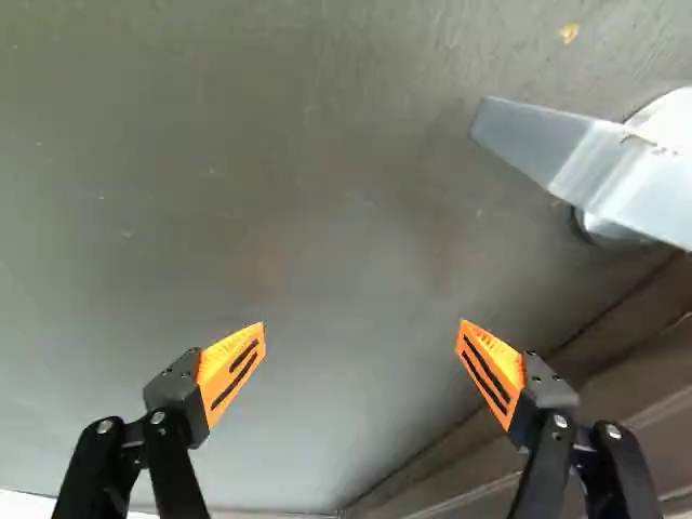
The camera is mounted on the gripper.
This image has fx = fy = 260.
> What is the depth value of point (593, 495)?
It's roughly 0.095 meters from the lens.
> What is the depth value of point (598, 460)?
It's roughly 0.096 meters from the lens.
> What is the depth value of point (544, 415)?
It's roughly 0.108 meters from the lens.
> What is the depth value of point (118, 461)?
It's roughly 0.097 meters from the lens.
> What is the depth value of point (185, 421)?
It's roughly 0.109 meters from the lens.
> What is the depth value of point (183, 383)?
It's roughly 0.112 meters from the lens.
